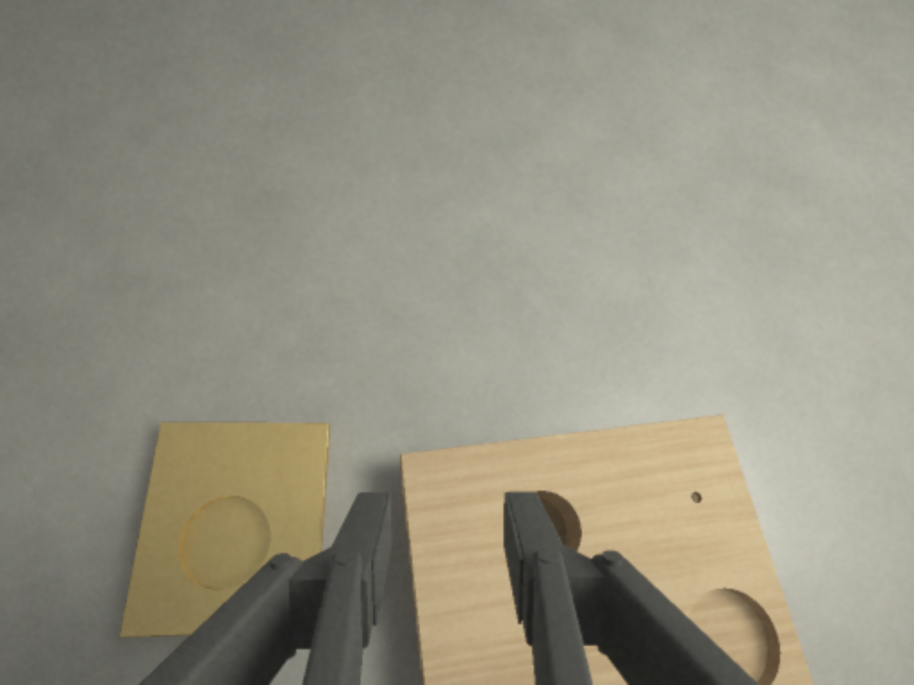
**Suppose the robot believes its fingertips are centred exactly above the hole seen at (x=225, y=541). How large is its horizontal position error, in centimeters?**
9.4 cm

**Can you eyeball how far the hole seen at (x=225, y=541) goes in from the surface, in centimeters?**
0.5 cm

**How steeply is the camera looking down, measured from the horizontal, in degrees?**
67°

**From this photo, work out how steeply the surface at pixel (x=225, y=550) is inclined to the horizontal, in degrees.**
0°

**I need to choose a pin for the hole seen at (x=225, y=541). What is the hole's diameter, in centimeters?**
4.1 cm

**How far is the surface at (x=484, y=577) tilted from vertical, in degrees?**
90°

